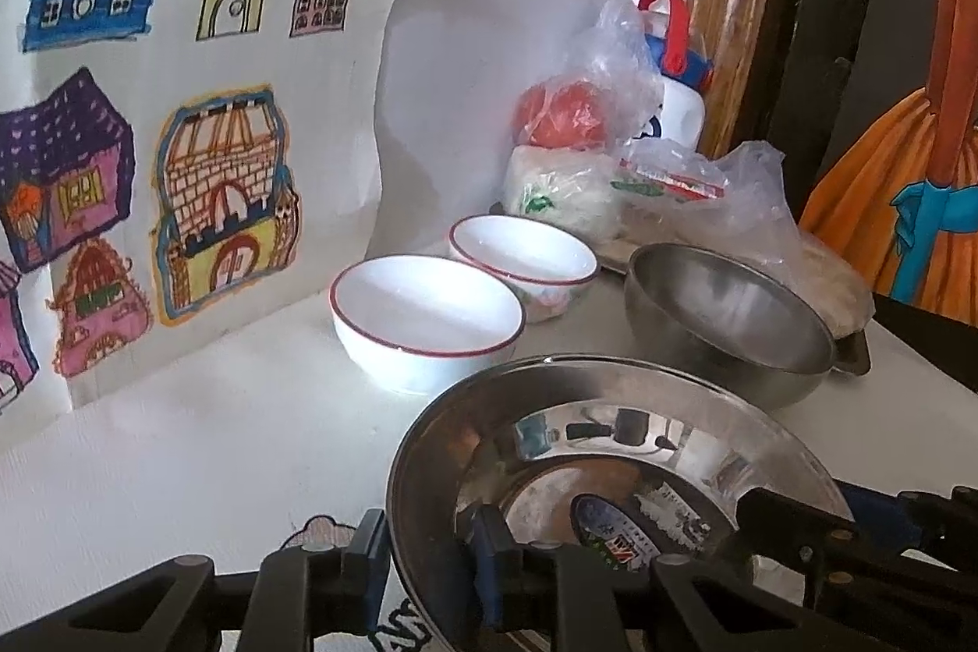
Is the white bowl at (421, 325) more than 20 centimeters wide?
a. No b. Yes
a

Locate the steel bowl at (707, 314) first; is the white bowl at (421, 325) on its left or right side in the image?
a. left b. right
a

